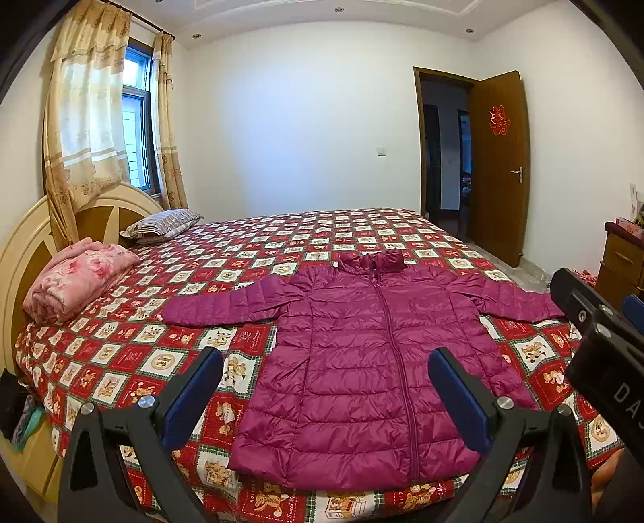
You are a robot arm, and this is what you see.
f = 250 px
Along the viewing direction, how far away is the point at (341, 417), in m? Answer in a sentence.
The point at (341, 417) has a depth from the camera of 0.283 meters.
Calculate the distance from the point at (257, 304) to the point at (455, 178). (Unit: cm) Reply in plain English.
Straight-line distance, the point at (257, 304) to the point at (455, 178): 432.4 centimeters.
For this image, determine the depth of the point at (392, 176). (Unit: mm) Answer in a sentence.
From where the picture was taken, the point at (392, 176) is about 2268 millimeters away.
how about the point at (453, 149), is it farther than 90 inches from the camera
Yes
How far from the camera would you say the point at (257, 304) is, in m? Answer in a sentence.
The distance between the lens and the point at (257, 304) is 0.539 meters.
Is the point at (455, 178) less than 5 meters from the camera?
Yes
